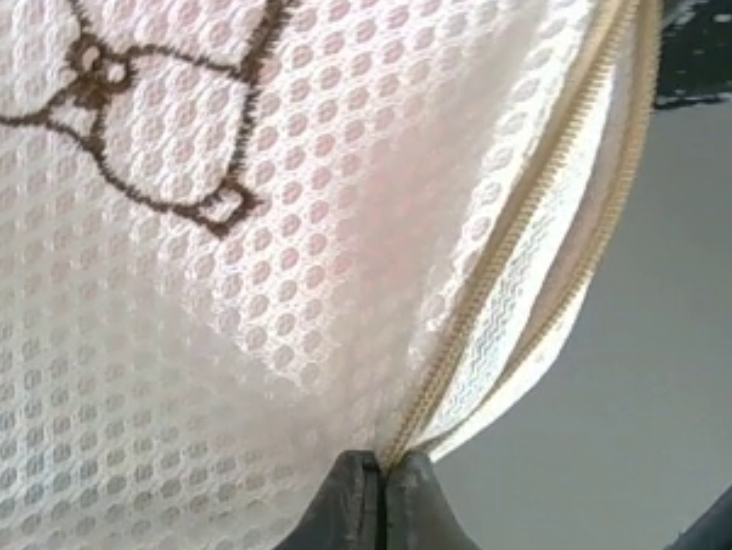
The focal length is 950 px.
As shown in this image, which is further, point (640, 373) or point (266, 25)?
point (640, 373)

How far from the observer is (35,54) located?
0.458 ft

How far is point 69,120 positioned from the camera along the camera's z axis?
142mm

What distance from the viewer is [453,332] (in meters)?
0.142

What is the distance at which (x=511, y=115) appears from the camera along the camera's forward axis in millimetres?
141

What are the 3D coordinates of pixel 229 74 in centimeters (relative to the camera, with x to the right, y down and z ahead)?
(-2.0, -2.9, 14.1)

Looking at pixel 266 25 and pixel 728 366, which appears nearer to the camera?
pixel 266 25

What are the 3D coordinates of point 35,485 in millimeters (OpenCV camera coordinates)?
(-53, 34, 150)

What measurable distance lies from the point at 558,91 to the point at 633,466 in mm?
184

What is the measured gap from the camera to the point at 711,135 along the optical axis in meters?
0.297

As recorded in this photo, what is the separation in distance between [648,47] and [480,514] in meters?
0.156

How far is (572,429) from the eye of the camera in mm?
279

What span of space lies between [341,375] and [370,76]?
45 millimetres

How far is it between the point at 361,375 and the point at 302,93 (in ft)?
0.142

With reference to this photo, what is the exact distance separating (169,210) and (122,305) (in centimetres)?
1.7

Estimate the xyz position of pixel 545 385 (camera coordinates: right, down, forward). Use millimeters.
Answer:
(52, 32, 272)

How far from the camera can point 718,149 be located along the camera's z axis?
11.79 inches

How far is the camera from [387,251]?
0.477 feet

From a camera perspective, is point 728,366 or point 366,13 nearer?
point 366,13

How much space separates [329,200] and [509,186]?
0.089 ft

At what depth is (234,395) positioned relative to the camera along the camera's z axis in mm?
150
